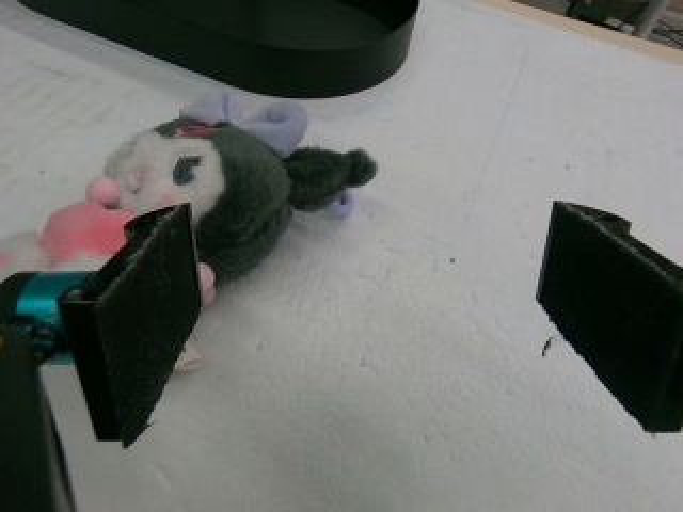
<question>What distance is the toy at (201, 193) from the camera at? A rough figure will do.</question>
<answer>Approximately 14 centimetres.</answer>
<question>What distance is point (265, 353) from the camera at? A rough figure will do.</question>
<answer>Approximately 17 centimetres.</answer>
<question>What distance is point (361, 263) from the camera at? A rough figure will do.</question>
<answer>Approximately 19 centimetres.</answer>
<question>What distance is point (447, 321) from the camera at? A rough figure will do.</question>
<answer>Approximately 18 centimetres.</answer>
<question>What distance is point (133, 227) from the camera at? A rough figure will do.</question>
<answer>Approximately 9 centimetres.</answer>
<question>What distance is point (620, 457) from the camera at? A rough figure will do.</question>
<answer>Approximately 16 centimetres.</answer>
